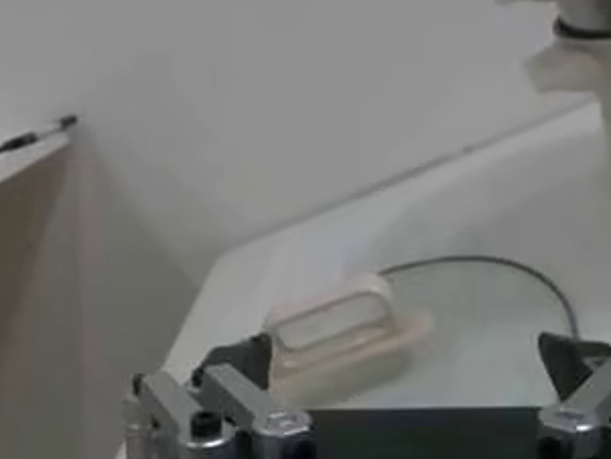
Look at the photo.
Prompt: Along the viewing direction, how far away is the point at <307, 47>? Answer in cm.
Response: Approximately 73.5 cm

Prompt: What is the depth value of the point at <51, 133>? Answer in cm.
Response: Approximately 77.3 cm

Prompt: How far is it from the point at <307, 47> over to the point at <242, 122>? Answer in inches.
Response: Approximately 4.6 in

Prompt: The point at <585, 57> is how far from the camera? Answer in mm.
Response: Approximately 378 mm

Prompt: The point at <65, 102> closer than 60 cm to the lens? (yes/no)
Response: No

